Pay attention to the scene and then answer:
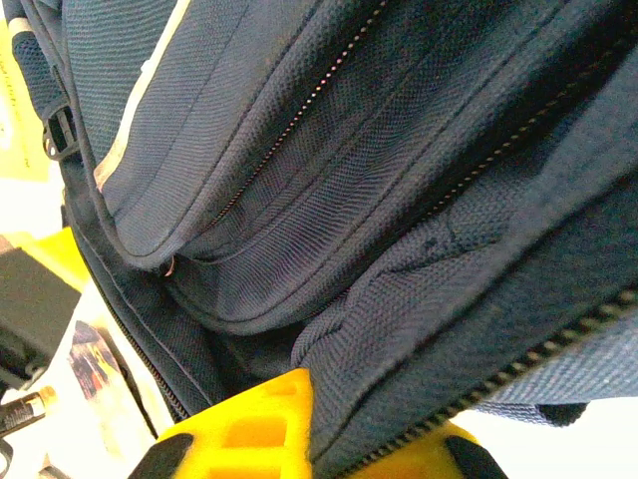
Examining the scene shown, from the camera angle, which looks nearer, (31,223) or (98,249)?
(98,249)

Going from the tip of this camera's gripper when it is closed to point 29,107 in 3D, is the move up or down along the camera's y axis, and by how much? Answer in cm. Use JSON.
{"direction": "up", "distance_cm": 16.3}

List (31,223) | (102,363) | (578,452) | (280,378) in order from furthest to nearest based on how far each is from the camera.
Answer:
(31,223)
(102,363)
(578,452)
(280,378)

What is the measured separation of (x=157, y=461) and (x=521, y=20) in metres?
0.097

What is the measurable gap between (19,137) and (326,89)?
0.438 m

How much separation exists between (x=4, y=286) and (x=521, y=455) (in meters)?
0.240

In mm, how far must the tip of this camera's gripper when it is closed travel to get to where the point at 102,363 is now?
322

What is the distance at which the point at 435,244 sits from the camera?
0.265ft

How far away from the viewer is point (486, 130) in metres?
0.078

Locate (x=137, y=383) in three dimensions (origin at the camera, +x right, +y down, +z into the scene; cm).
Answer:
(-14.8, 11.4, 31.6)

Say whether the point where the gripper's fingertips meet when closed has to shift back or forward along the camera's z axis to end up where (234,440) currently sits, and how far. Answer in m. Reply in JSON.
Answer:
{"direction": "back", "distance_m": 0.027}

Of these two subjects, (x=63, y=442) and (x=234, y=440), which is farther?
(x=63, y=442)

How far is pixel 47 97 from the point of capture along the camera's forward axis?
23.2cm

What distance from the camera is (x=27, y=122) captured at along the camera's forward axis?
37.5 centimetres

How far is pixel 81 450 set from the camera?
1.553ft

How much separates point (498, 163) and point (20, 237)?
532 millimetres

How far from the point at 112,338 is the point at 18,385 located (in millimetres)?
126

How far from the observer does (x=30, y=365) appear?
0.649ft

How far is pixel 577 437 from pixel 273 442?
0.130m

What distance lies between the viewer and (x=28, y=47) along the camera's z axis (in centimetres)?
23.0

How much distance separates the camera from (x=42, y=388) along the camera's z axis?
0.496m

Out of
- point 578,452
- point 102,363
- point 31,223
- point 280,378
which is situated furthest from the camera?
point 31,223

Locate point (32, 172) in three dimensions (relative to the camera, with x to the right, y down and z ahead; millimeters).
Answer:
(-290, -72, 394)

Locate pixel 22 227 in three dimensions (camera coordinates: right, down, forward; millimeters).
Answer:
(-355, -19, 465)

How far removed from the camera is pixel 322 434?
0.208 feet

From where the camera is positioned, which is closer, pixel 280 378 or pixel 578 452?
pixel 280 378

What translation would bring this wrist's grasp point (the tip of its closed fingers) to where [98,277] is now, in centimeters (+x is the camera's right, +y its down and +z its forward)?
(-9.5, -2.1, 7.3)
